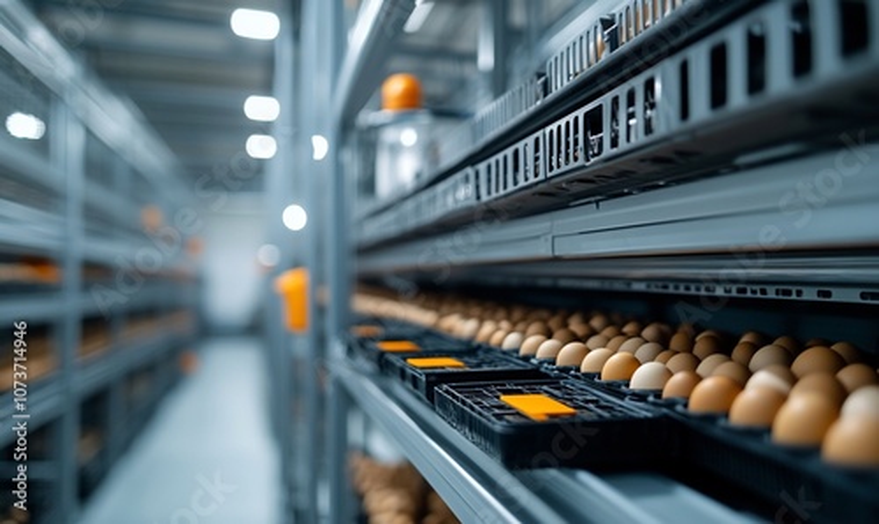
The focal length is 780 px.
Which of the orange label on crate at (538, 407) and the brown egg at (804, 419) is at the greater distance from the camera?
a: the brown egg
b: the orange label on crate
b
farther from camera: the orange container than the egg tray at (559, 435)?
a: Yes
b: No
a
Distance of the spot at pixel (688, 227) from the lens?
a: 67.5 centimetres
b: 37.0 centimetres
a
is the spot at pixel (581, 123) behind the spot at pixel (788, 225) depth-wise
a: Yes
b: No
a
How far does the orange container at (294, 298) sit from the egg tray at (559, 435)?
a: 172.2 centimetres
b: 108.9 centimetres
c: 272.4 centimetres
a
